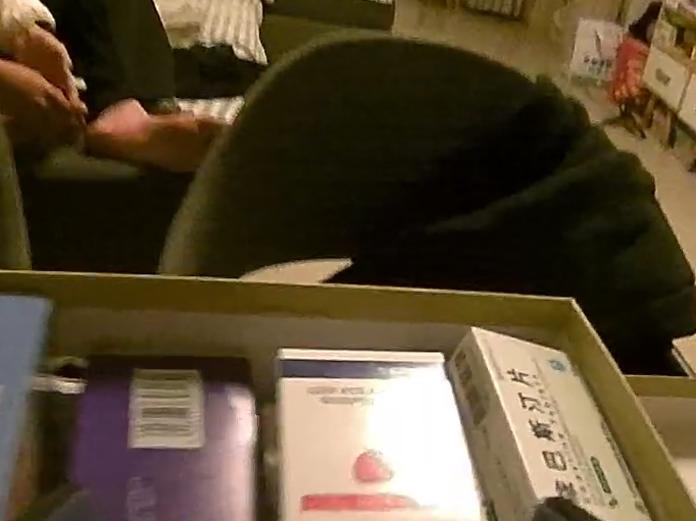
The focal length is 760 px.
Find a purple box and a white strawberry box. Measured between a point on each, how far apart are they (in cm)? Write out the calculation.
Purple box: pixel (163, 449), depth ≈ 24.7 cm
White strawberry box: pixel (379, 495), depth ≈ 21.0 cm
Offset in the image plane ≈ 6.8 cm
Depth offset = 24.7 − 21.0 = 3.7 cm
Straight-line distance = √(offset in the image plane² + depth offset²) = √(6.8² + 3.7²) = 7.7 cm
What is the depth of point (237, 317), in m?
0.28
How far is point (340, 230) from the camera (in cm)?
73.4
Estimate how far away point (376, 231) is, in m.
0.74
